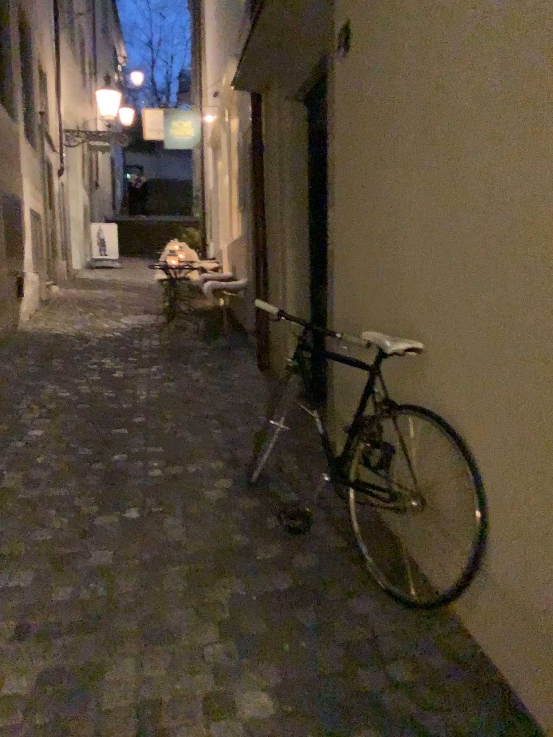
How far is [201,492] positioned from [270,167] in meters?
2.57

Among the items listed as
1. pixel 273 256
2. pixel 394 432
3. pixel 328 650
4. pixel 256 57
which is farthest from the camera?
pixel 273 256

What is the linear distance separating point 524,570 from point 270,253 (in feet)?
11.1

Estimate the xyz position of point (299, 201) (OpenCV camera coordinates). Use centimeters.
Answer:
(18, -116, 441)

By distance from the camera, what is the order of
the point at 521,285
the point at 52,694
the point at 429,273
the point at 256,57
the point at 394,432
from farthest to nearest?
the point at 256,57 > the point at 394,432 > the point at 429,273 > the point at 52,694 > the point at 521,285

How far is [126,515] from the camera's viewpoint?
105 inches

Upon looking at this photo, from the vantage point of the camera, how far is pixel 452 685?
1677 mm

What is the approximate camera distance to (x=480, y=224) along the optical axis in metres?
1.73

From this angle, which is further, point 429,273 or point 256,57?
point 256,57

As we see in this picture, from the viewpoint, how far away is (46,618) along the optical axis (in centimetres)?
196

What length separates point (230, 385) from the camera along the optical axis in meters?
4.72

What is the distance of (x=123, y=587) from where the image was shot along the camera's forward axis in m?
2.15

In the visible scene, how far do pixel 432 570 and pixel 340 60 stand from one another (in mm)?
2412

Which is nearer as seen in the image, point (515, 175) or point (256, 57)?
point (515, 175)

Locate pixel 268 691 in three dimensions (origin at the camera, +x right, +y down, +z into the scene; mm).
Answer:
(-21, 923, 1685)

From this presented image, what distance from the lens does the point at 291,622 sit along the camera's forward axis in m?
1.96

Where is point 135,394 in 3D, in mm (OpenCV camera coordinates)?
(-1030, 251, 4445)

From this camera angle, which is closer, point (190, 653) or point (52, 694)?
point (52, 694)

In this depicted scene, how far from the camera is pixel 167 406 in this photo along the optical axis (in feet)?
13.8

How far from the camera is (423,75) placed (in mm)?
2082

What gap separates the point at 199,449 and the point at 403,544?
147 centimetres

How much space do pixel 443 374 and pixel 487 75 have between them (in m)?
0.91

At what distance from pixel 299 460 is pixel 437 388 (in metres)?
1.32
